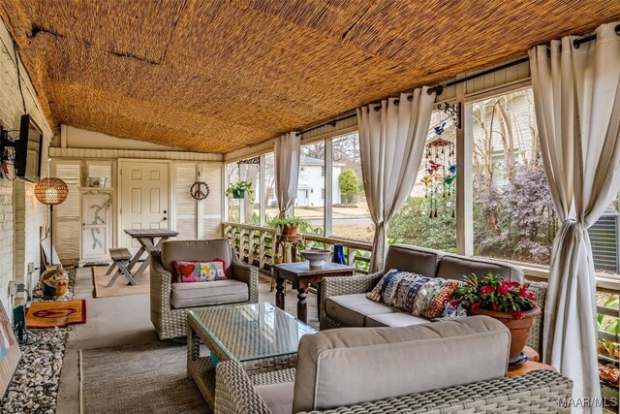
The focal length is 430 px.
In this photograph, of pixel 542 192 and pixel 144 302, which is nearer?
pixel 542 192

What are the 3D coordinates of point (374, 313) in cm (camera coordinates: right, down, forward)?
(47, 77, 315)

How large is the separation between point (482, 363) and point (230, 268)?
11.4 ft

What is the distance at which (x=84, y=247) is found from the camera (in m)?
8.62

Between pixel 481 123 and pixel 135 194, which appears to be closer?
pixel 481 123

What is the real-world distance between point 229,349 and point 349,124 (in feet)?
11.2

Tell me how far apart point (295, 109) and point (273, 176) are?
2.63 metres

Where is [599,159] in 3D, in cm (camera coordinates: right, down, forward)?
(172, -28, 259)

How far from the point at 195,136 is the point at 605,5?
6.79 metres

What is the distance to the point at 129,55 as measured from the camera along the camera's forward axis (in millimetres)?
4340

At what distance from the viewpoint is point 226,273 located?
451cm

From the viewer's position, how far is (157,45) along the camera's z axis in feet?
12.7

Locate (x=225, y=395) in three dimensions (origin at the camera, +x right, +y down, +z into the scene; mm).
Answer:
(-308, 682, 1577)

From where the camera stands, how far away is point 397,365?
1272 mm

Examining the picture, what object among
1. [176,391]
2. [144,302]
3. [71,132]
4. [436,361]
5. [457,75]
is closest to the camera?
[436,361]

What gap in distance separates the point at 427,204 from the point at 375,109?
112 centimetres

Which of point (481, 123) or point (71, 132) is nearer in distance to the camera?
point (481, 123)

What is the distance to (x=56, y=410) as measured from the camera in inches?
104

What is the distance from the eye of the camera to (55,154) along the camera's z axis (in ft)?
28.3

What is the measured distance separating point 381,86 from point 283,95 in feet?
3.86

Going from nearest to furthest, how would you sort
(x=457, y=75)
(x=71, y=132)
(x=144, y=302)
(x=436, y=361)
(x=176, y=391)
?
(x=436, y=361) → (x=176, y=391) → (x=457, y=75) → (x=144, y=302) → (x=71, y=132)

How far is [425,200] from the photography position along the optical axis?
437 cm

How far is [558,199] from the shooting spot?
2814 millimetres
